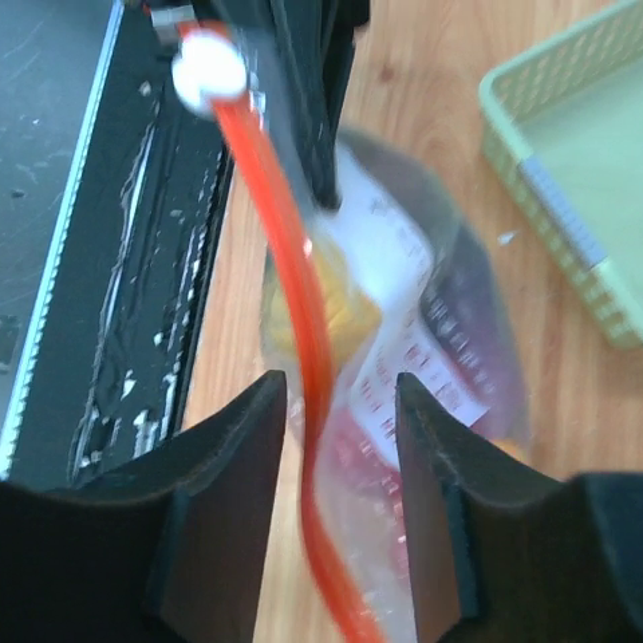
- After going 3 inches forward, am I still short of the white slider seen at x=209, y=70? Return JSON.
- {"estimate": false}
- Ignoring left-right and up-down, how far ahead of the fingers along the gripper's pointing direction is the white label seen at x=387, y=253 (inches)? Return JSON.
- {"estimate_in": 1.5}
- Give the horizontal offset in the image from the fingertips to the orange zip strip seen at x=251, y=146. Use inches. Return JSON. Use signs: + is right.
- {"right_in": -0.8}
- What is the distance between the camera and the orange zip strip seen at x=251, y=146 (inches)? Return JSON.
- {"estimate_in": 5.0}
- quick check: the white slider seen at x=209, y=70 left or right of the tool tip
Return JSON.
- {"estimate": "left"}
- how much to nudge the hand left or right for the white label seen at x=387, y=253
Use inches. Return JSON. Positive means right.
- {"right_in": 0.6}
